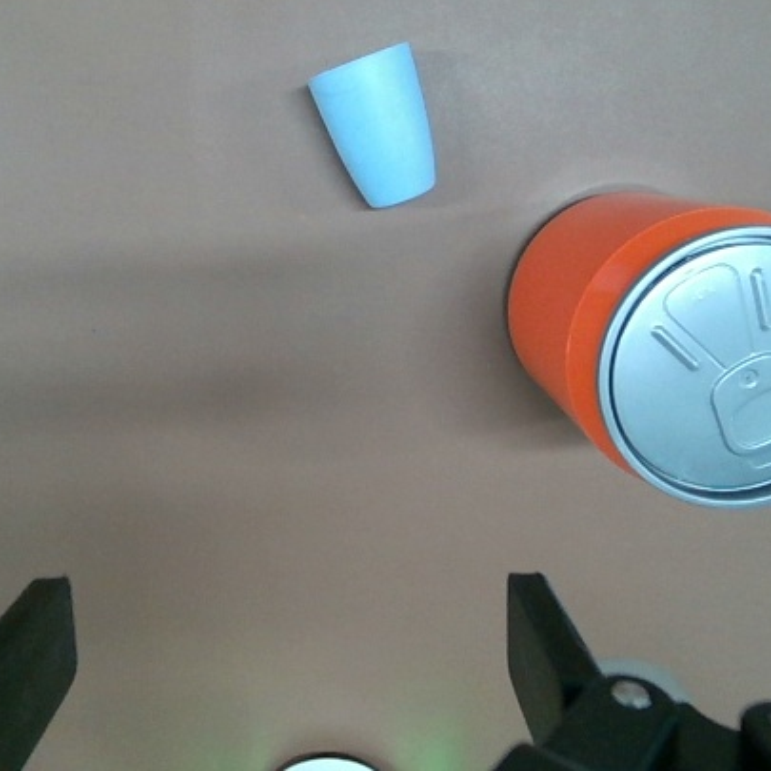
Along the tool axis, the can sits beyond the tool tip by 9.3 inches.
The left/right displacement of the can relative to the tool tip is 8.4 inches to the right.
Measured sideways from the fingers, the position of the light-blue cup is 1.4 inches to the right.
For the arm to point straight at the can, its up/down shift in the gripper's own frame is 0.7 inches up.
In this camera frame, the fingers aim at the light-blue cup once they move up.
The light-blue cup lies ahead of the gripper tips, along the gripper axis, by 14.5 inches.
